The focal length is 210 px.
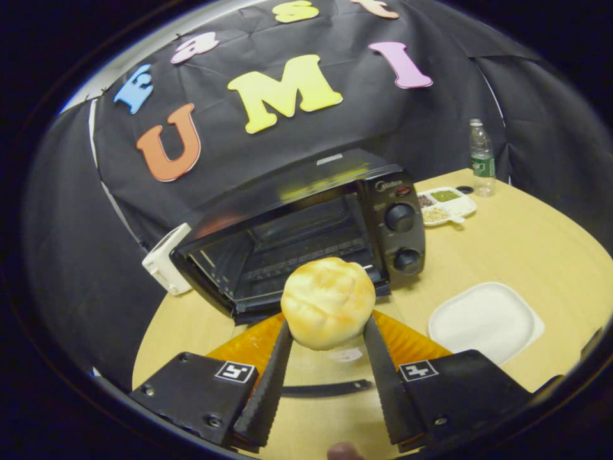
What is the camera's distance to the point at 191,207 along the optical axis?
0.716 meters

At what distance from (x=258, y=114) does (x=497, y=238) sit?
0.788 metres

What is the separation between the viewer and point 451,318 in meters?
0.195

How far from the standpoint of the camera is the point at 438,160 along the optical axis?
61.1 centimetres

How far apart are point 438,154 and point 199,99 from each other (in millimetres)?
943

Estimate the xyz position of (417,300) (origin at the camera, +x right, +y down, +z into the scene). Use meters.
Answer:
(0.160, 0.118, 0.251)

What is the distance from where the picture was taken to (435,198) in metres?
0.427

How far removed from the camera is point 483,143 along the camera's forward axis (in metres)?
0.284

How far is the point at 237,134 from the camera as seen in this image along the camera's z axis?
62.6 centimetres

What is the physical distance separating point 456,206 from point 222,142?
2.495 feet

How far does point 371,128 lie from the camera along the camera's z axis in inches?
23.31

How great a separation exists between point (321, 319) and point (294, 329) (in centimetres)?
2.0

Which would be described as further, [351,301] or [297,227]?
[297,227]

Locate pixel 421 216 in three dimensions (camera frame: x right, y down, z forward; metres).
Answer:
(0.137, -0.019, 0.218)

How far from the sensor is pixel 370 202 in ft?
0.690

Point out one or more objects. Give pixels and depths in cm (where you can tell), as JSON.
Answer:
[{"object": "wooden tabletop", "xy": [510, 249]}, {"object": "empty white plate", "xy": [484, 321], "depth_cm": 16.0}, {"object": "bun", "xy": [328, 302], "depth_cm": 11.1}, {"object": "bottle", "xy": [481, 160], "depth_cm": 31.1}, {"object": "divided dish", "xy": [446, 204], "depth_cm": 38.7}, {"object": "open electric oven", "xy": [312, 223]}]

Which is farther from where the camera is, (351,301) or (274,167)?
(274,167)

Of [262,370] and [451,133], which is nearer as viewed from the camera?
[262,370]
